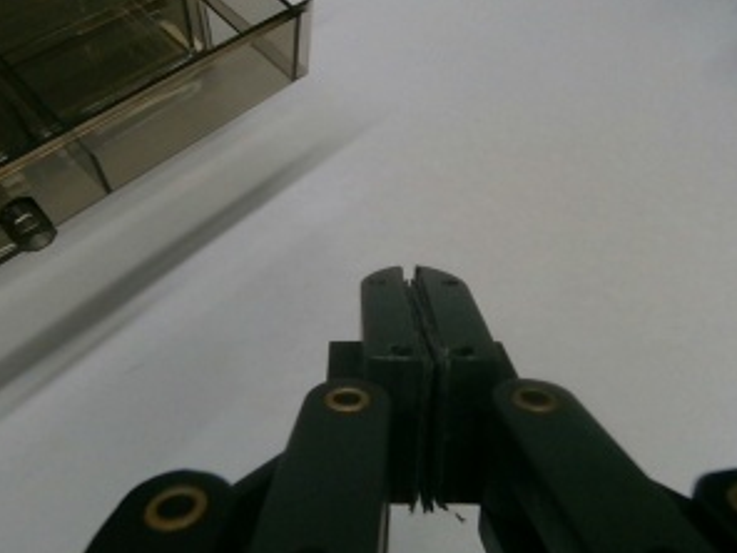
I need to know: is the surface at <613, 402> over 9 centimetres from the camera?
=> Yes.
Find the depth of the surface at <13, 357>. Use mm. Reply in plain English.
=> From the lens, the surface at <13, 357> is about 161 millimetres away.
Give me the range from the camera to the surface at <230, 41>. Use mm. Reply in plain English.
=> Measured from the camera, the surface at <230, 41> is 147 millimetres away.
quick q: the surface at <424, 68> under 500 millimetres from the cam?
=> Yes.
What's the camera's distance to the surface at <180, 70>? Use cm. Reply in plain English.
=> The surface at <180, 70> is at a depth of 13.8 centimetres.
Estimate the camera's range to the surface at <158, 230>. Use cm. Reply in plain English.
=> The surface at <158, 230> is at a depth of 18.9 centimetres.
